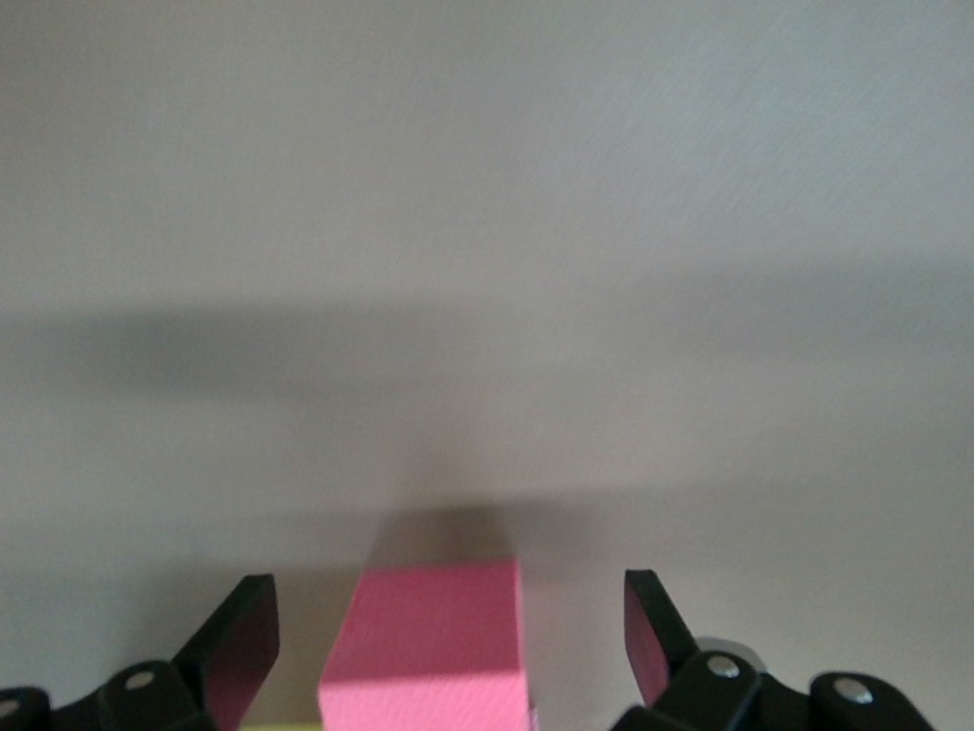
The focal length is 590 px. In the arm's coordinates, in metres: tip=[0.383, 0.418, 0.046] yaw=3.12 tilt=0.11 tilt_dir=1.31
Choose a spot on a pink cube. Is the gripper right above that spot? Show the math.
Pink cube: pixel (429, 644)
Where the gripper would land: (463, 501)
Error right in the picture ≈ -0.007 m
Error up in the picture ≈ -0.019 m
Picture right, in the arm's axes = (cos(yaw), sin(yaw)) = (cos(3.12), sin(3.12)) = (-1.000, 0.022)
Picture up, in the arm's axes = (-sin(yaw), cos(yaw)) = (-0.022, -1.000)
Move = error right * picture right + error up * picture up = -0.007 * (-1.000, 0.022) + (-0.019) * (-0.022, -1.000) = (0.007, 0.019) m
New position = tip + move = (0.383, 0.418) + (0.007, 0.019) = (0.390, 0.437) m
Length of the move = sqrt(0.007^2 + 0.019^2) = 0.02025 m
Lined up (within 0.02 m)? 0.02025 >= 0.02, so no
